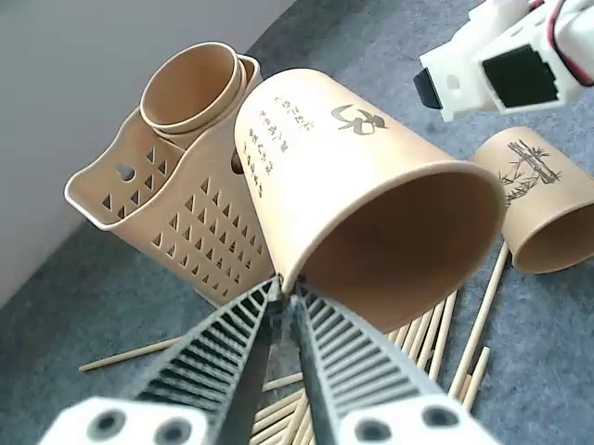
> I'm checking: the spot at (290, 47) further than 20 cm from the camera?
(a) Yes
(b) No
a
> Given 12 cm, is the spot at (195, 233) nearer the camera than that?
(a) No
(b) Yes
a
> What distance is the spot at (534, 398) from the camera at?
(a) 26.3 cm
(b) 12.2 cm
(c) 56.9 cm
a
